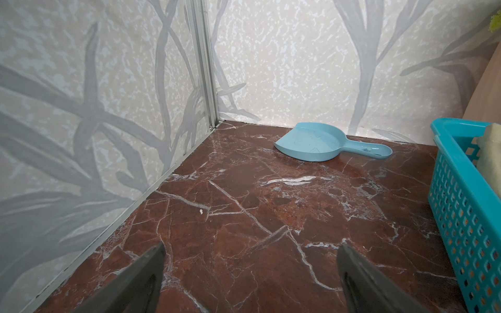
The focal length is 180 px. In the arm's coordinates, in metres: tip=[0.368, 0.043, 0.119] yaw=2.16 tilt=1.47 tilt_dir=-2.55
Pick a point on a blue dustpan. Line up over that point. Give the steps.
Blue dustpan: at (315, 141)
Going straight down, the gripper lands: below the image
Offset right in the image ~ 0.144 m
Offset up in the image ~ 0.289 m
Image right, in the arm's axes = (cos(yaw), sin(yaw)) = (cos(2.16), sin(2.16)) = (-0.556, 0.831)
Image up, in the arm's axes = (-sin(yaw), cos(yaw)) = (-0.831, -0.556)
Move = offset right * image right + offset up * image up = 0.144 * (-0.556, 0.831) + 0.289 * (-0.831, -0.556) = (-0.320, -0.041) m
Goal = tip + move = (0.368, 0.043) + (-0.320, -0.041) = (0.048, 0.002) m
Length of the move = sqrt((-0.320)**2 + (-0.041)**2) = 0.323 m
Lined up to begin with (within 0.02 m)? 0.323 >= 0.02, so no
